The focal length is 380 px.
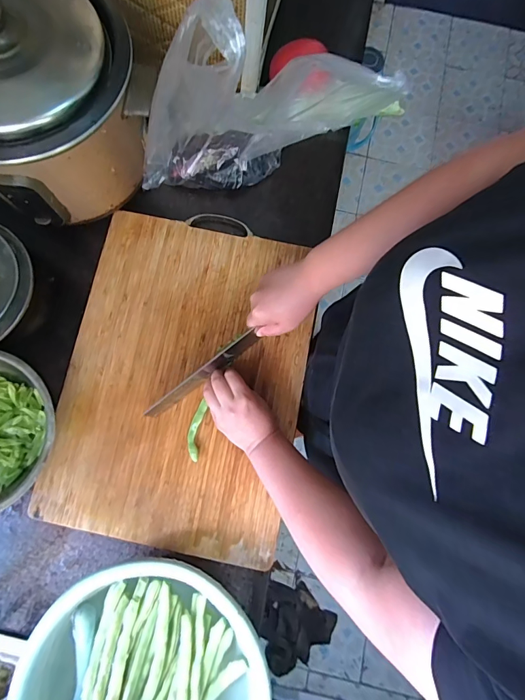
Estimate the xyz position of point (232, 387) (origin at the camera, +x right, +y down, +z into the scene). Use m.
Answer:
(-0.040, 0.043, 0.487)

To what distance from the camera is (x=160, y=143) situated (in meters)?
0.480

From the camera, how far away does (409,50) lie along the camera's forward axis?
1.510 meters

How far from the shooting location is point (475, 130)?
1.485 m

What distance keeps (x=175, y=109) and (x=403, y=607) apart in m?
0.524

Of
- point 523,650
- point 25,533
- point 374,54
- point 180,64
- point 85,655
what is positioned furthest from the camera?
point 374,54

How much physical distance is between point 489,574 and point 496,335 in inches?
4.76

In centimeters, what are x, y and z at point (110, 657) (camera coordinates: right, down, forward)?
(-17.9, 34.9, 47.1)

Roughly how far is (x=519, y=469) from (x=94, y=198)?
528mm

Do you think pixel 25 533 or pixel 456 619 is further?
pixel 25 533

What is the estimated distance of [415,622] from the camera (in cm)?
28.3

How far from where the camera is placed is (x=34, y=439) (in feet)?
1.684

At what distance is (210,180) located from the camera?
55.8cm

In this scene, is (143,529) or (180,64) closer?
(180,64)

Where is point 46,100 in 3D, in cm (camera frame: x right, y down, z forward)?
(-22.9, -26.5, 35.6)

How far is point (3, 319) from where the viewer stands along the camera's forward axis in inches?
17.76

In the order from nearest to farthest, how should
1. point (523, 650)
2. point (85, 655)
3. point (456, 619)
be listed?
point (523, 650) → point (456, 619) → point (85, 655)

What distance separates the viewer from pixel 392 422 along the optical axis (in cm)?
26.1

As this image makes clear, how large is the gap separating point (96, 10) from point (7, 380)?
1.563 feet

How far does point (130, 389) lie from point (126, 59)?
0.406 metres

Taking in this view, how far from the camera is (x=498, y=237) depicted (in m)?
0.228

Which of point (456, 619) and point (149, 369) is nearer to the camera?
point (456, 619)

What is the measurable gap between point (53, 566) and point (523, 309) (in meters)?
0.608
